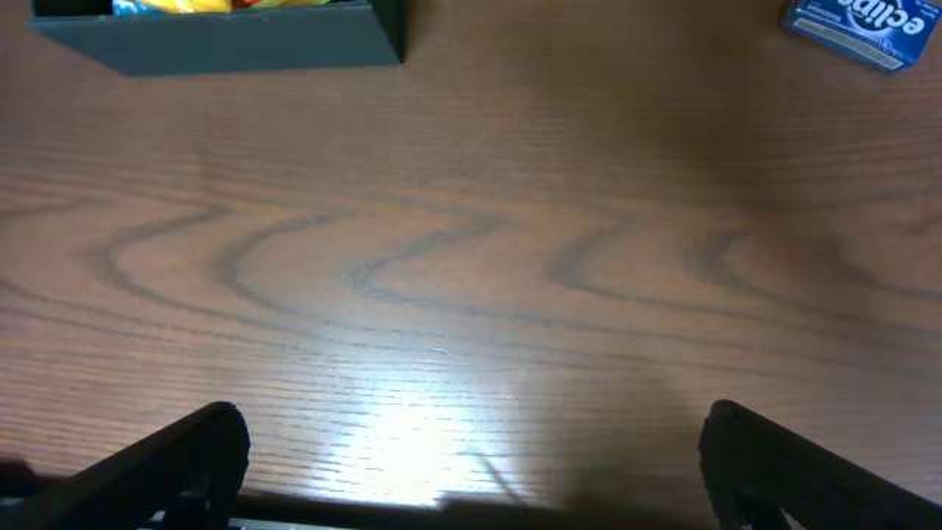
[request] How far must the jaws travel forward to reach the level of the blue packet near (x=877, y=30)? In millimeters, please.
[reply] Something like 246 mm.
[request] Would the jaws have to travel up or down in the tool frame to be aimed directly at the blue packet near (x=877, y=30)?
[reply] The gripper should go up.
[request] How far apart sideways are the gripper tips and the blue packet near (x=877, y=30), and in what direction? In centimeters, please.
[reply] Maybe 24.4 cm to the right.
